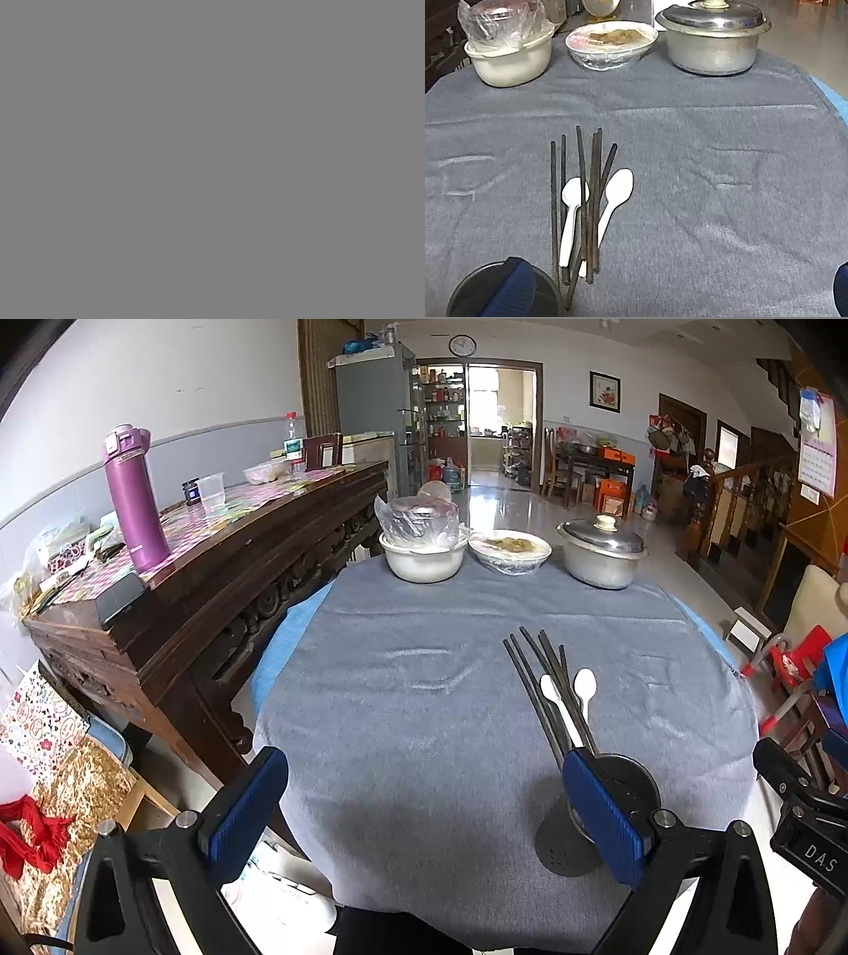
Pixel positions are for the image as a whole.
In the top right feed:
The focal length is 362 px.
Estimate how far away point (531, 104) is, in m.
0.563
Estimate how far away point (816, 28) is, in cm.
291.5
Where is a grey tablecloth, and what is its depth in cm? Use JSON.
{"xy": [705, 211], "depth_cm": 39.3}
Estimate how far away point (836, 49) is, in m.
2.548
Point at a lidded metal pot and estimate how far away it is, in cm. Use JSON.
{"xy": [714, 38], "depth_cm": 59.1}
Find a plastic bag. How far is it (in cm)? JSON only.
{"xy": [511, 28], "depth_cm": 55.0}
